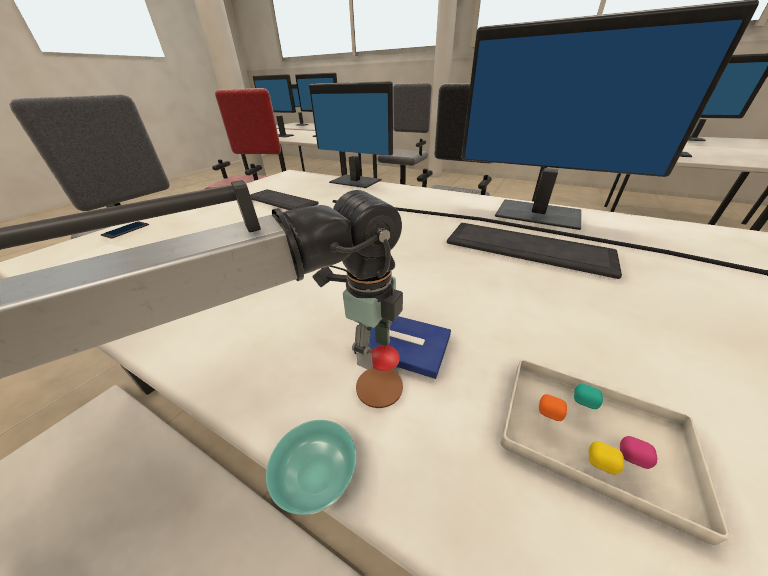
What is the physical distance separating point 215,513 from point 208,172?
553.8 centimetres

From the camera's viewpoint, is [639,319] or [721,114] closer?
[639,319]

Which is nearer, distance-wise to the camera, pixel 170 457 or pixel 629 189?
pixel 170 457

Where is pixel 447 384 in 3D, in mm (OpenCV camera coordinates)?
(122, 186, 563)

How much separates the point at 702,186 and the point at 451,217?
412.9cm

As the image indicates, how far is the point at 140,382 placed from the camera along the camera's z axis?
4.499 ft

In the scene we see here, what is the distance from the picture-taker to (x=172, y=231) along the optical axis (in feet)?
3.914

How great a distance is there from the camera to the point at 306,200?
141.9 centimetres

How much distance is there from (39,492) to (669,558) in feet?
5.822

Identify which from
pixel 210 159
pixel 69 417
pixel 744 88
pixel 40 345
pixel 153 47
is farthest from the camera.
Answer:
pixel 210 159

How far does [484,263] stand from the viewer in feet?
3.046

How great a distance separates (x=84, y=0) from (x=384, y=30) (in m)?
3.711

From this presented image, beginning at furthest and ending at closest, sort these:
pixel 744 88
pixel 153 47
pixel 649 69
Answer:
1. pixel 153 47
2. pixel 744 88
3. pixel 649 69

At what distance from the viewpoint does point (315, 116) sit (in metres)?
1.613

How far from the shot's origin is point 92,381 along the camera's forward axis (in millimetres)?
1496

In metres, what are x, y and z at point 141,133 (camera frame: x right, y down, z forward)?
(-1.288, -0.821, 1.551)

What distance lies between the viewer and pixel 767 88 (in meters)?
2.833

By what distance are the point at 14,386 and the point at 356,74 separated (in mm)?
5183

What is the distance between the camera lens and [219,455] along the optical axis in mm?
1182

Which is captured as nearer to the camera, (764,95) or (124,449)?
(124,449)

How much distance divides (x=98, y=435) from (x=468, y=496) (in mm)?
1568

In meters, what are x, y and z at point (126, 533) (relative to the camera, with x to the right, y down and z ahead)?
(-0.833, 0.795, 0.945)

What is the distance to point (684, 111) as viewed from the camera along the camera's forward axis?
2.909 feet
